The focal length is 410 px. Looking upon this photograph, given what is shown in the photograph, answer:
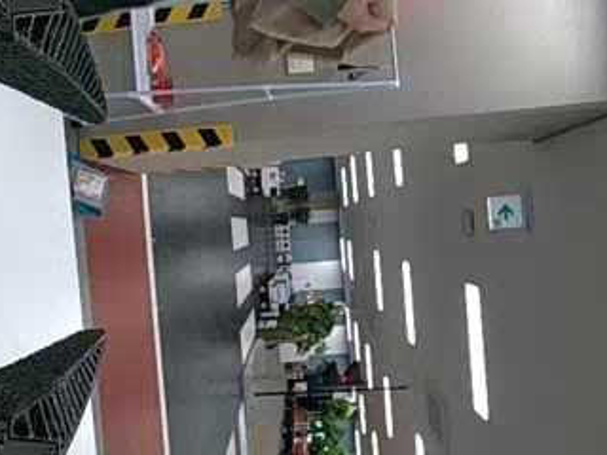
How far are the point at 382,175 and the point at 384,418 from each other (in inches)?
190.25

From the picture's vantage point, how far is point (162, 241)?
3242 mm

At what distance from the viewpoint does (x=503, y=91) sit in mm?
2005

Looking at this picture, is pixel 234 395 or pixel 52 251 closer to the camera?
pixel 52 251

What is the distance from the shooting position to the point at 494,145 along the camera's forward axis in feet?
10.450

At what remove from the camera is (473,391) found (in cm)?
424.7

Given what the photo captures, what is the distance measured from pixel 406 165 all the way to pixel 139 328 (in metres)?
4.390

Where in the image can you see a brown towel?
[275, 29]

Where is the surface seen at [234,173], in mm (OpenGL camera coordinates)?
(-1239, 959, -7216)

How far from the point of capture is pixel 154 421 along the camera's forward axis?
2.905 metres

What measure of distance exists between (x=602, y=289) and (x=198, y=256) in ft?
11.082

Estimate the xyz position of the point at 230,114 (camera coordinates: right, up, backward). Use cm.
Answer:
(-36.3, 55.7, -200.2)

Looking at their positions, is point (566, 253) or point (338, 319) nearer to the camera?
point (566, 253)

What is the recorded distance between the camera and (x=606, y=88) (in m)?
2.007

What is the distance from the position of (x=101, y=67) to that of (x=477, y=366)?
3.955 meters

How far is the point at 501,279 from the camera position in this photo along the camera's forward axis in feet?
11.412

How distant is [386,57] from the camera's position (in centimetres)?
201.7

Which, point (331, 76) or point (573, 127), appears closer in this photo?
point (331, 76)
